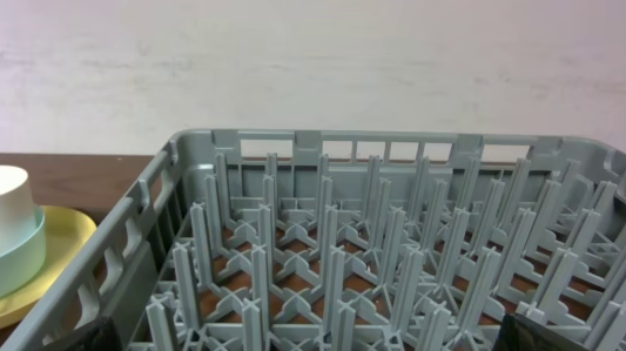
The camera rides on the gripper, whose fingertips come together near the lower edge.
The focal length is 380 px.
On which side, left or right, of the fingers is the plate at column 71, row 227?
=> Confirmed: left.
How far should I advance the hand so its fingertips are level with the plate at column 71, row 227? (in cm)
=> That'd be 29.8 cm.
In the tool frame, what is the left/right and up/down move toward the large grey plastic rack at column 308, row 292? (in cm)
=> It's 0.5 cm right and 12.9 cm down.
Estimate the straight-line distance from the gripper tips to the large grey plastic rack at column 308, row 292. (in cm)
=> The gap is 23.4 cm.
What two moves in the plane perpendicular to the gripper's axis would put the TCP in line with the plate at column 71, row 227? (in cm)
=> Move 25.5 cm left and 12.0 cm down.
